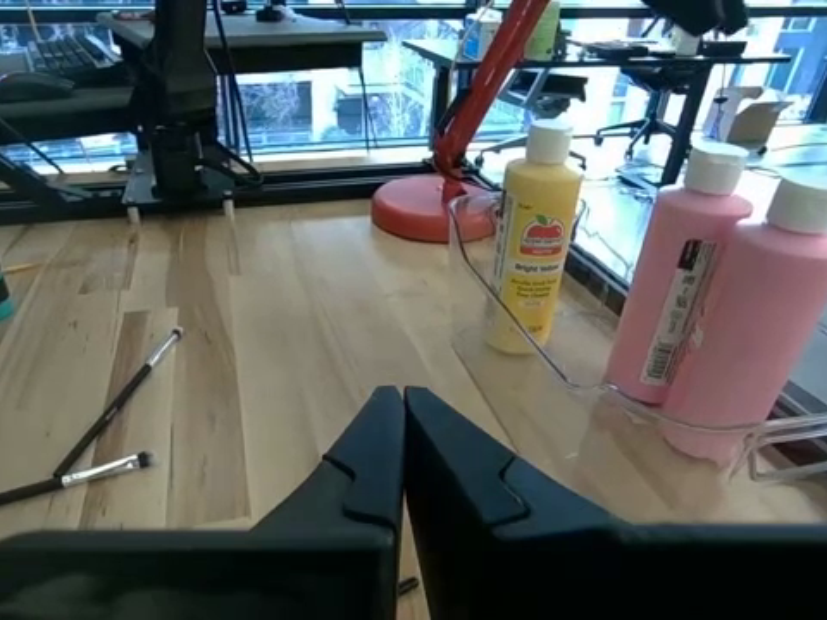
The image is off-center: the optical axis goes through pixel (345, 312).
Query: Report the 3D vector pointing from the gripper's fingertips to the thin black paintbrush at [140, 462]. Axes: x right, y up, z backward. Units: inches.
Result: (-5.3, -2.7, -8.4)
